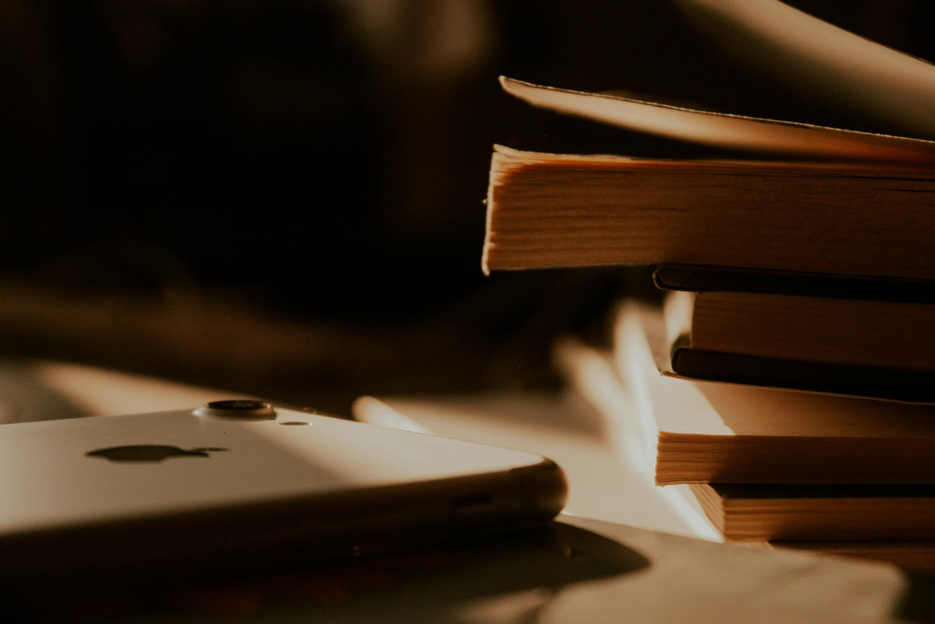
How far away does the apple logo on phone sit from the point where this was shot (m)? Answer in JSON.
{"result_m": 0.148}
Which object has the greater depth, point (399, 525) or point (706, 254)? Answer in JSON.
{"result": "point (706, 254)"}
What depth would a depth sensor at the camera report for point (861, 187) (m)? Answer in JSON.
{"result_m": 0.150}
Camera distance of the phone camera lens located at (238, 409) (m)? Answer in JSON.
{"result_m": 0.171}
